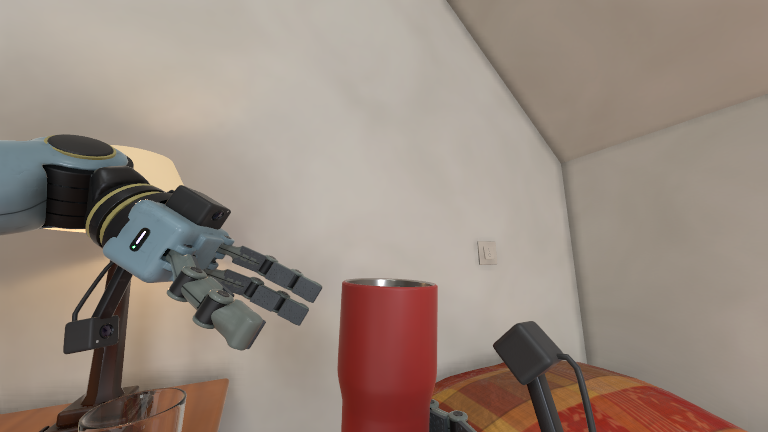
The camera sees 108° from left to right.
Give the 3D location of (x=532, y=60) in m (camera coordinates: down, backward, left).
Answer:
(-0.559, -1.010, -0.534)

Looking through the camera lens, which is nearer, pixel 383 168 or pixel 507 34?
pixel 383 168

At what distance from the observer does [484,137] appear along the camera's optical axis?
3.389 ft

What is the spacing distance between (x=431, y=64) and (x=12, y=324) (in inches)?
46.93

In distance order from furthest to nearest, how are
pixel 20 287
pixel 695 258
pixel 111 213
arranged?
pixel 695 258
pixel 20 287
pixel 111 213

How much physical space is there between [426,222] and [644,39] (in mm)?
798

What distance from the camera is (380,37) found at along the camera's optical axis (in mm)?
912

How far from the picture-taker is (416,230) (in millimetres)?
850

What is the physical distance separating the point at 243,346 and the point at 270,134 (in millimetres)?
658

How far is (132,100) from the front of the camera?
0.611m

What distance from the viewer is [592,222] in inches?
42.12

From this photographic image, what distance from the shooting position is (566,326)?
1.049 m

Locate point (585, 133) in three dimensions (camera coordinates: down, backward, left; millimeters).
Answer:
(-309, -1053, -755)

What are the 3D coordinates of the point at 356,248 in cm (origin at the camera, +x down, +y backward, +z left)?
(8.8, -76.4, 7.5)

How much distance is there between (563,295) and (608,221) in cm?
31.6

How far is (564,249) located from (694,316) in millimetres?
387

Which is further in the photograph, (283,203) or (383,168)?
(383,168)

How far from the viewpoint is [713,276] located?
2.559 feet

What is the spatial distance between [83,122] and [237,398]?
653 mm

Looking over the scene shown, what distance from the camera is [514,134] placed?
1104 millimetres

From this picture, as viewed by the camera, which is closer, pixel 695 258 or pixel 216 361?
pixel 216 361

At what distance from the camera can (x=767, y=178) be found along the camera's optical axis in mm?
705

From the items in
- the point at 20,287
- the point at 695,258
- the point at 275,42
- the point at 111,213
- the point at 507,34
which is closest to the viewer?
the point at 111,213
